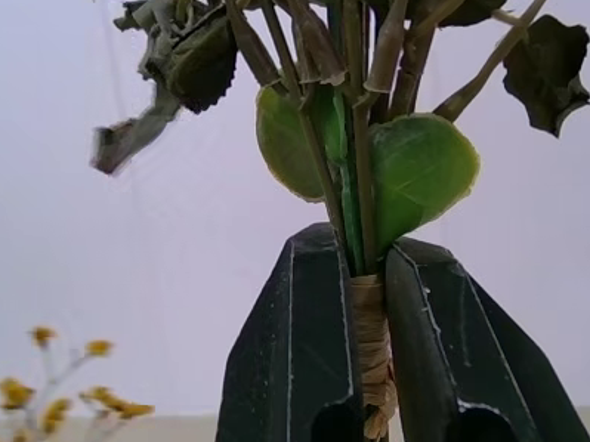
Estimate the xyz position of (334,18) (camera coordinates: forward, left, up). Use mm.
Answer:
(96, -7, 34)

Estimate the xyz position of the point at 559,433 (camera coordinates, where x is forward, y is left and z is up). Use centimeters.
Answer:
(6.1, -2.8, -2.2)

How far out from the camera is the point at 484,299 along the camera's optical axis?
0.247 feet

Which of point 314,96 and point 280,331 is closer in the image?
point 280,331

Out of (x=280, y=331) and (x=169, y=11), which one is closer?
(x=280, y=331)

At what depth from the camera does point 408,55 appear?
97mm

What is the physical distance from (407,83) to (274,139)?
25mm

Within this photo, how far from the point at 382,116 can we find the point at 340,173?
13 mm

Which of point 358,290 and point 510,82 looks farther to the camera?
point 510,82

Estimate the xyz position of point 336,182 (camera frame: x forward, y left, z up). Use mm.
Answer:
(100, -7, 7)

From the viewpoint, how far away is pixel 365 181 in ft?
0.31

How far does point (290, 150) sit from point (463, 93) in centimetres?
3.6

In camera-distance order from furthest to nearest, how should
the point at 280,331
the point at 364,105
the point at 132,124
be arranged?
the point at 132,124 → the point at 364,105 → the point at 280,331

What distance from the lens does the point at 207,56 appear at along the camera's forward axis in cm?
11.5

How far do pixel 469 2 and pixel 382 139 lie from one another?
30mm

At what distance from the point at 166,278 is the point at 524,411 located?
0.69 m

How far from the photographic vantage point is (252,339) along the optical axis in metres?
0.08

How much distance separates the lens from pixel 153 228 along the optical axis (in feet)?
2.35

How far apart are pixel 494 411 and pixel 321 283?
27 millimetres

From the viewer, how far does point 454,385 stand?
2.51 inches

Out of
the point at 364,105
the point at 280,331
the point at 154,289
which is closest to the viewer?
the point at 280,331

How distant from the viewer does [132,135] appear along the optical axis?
0.403 ft

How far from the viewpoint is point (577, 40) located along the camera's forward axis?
113 millimetres
